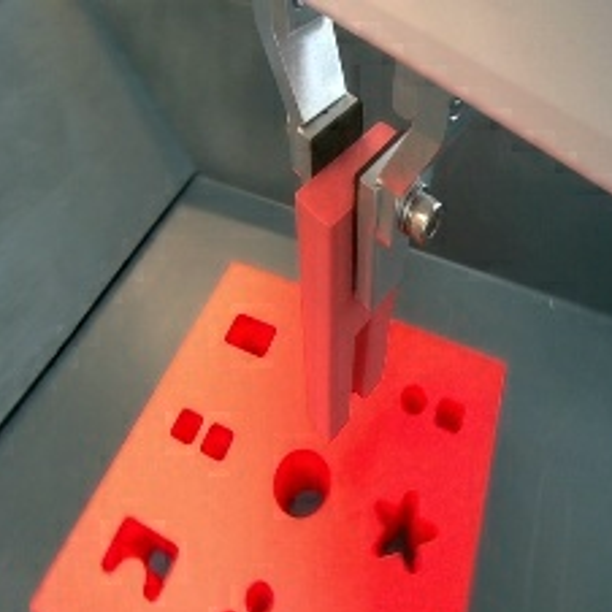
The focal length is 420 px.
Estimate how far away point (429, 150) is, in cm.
10.4
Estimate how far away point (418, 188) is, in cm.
11.0
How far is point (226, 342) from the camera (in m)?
0.321
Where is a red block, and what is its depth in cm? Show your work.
Position in the image: (288, 561)
Opposite edges: (120, 451), (470, 581)
Size in the image = √((470 - 120)² + (581 - 451)²) = 373 px
Physical size ≈ 22.9 cm
Distance = focal length × physical size / size in the image = 420 × 22.9 / 373 = 25.8 cm
